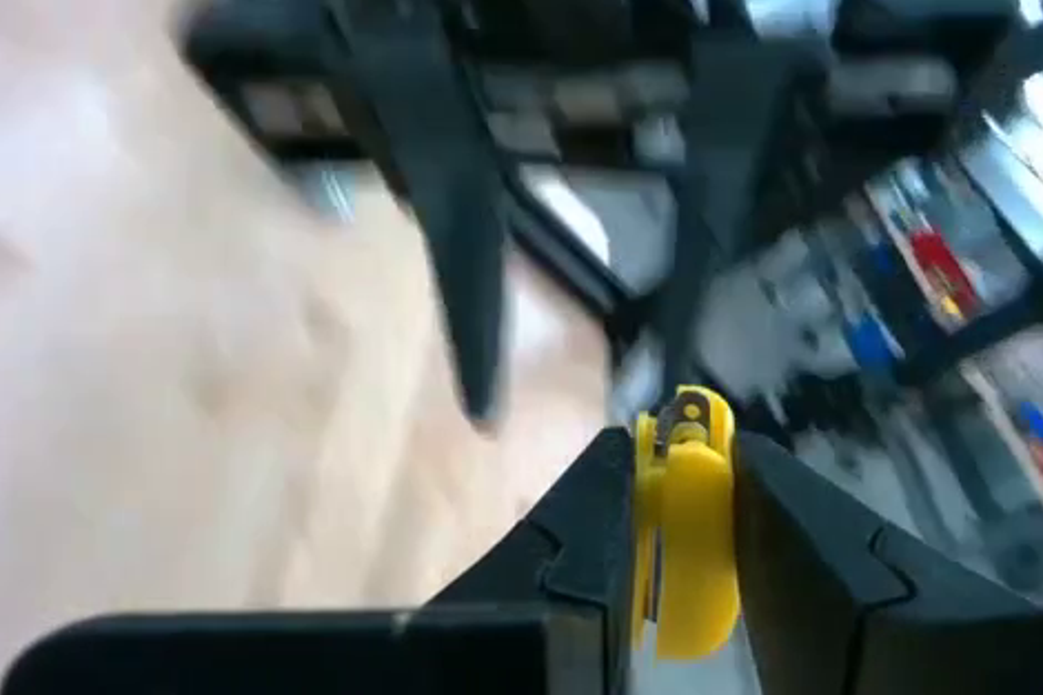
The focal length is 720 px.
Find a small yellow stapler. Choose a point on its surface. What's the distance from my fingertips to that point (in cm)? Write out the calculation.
Where the fingertips would meet: at (676, 455), depth: about 11.0 cm
Small yellow stapler: at (684, 520), depth: about 9.4 cm
Forward = object depth - fingertip depth = 9.4 - 11.0 = -1.6 cm
Right of the fingertips: about 0.0 cm
Down from the fingertips: about 0.6 cm
Distance = sqrt(forward^2 + right^2 + down^2) = sqrt((-1.6)^2 + 0.0^2 + 0.6^2) = 1.7 cm
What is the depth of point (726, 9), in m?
0.163
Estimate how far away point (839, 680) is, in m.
0.062
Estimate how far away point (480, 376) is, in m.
0.150
